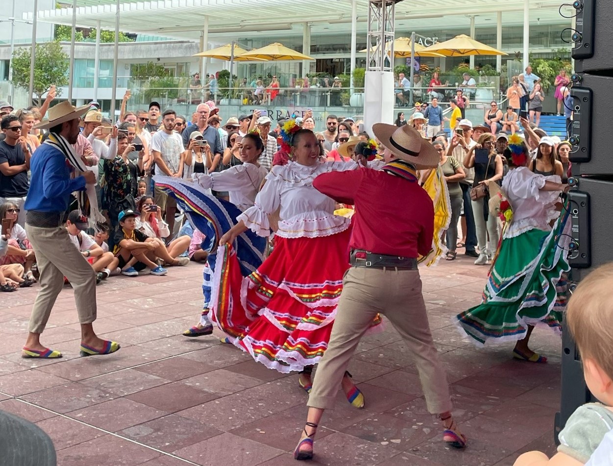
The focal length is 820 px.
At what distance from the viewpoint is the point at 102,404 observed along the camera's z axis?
17.1ft

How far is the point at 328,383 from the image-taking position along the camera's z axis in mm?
4387

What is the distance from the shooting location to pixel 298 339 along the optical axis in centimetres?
541

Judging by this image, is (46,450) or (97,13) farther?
(97,13)

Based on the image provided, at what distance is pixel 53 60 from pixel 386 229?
4278 centimetres

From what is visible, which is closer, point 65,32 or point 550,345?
point 550,345

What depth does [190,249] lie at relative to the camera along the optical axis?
8.50 m

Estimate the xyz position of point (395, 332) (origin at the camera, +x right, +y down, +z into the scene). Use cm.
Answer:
(80, 89, 736)

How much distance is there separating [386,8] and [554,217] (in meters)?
9.45

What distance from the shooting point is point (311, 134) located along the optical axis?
5.73 meters

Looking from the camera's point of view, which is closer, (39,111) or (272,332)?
(272,332)

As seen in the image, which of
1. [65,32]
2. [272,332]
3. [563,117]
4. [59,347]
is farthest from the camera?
[65,32]

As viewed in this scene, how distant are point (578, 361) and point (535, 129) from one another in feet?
27.3

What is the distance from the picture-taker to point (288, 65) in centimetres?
2870

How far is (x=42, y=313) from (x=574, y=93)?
429 cm

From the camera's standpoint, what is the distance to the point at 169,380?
18.9ft

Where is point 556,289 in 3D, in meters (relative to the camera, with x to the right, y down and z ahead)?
(1.89, 0.43, 6.18)

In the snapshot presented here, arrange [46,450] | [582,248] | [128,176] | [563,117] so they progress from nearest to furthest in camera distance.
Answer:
[46,450] < [582,248] < [128,176] < [563,117]

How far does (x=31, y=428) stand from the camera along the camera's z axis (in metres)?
1.59

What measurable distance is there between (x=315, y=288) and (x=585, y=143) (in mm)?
2499

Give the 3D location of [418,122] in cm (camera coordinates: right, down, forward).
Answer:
(202, -200, 1479)

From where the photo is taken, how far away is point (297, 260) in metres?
5.68

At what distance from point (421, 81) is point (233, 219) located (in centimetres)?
1514
